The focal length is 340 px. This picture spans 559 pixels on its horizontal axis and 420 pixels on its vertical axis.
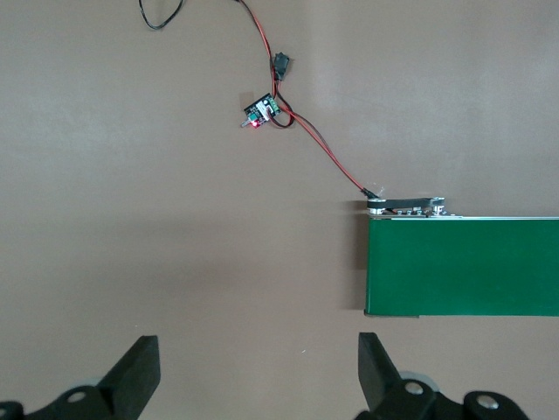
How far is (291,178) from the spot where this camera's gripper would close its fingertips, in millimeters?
411

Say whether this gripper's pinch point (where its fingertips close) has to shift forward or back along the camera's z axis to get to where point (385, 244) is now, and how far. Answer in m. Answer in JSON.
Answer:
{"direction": "forward", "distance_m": 0.333}

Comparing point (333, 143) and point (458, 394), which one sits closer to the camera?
point (333, 143)

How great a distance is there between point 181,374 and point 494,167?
0.65 m

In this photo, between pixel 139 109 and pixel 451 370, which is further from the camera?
pixel 451 370

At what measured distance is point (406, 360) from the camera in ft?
1.95

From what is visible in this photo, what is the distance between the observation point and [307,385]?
0.61 m

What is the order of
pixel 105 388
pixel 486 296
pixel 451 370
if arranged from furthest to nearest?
pixel 451 370 → pixel 486 296 → pixel 105 388

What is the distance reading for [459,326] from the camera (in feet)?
1.91

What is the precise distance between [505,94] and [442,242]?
25.7cm

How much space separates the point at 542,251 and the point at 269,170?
0.42 metres

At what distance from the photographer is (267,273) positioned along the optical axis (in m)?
0.58

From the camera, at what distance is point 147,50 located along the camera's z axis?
0.54 m

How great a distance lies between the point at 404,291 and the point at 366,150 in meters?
0.23

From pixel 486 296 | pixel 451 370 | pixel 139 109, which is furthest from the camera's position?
pixel 451 370

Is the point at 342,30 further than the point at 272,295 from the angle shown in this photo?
No

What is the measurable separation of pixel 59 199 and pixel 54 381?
34.6 cm

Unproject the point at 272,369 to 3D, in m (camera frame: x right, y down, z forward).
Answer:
(-0.018, 0.281, 0.608)

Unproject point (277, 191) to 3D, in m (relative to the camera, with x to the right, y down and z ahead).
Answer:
(-0.008, -0.037, 0.561)

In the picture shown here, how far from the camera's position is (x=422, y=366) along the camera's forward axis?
0.60m

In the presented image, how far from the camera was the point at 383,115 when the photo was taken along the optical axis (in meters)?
0.54

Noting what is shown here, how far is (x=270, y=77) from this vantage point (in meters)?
0.53

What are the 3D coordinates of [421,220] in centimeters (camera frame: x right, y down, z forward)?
(20.2, 1.0, 48.9)

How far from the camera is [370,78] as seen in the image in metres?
0.53

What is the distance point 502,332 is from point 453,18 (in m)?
0.52

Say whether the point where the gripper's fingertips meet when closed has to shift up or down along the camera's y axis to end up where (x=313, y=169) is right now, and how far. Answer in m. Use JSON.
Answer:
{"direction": "up", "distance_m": 0.135}

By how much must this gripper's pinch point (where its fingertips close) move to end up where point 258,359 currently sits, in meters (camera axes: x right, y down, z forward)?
(-0.033, 0.199, 0.442)
